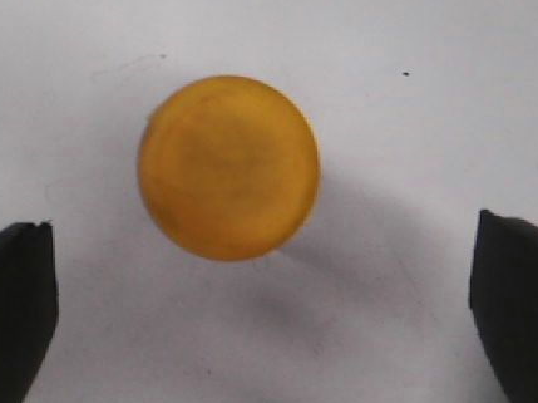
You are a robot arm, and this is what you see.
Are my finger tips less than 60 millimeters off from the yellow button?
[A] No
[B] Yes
[B]
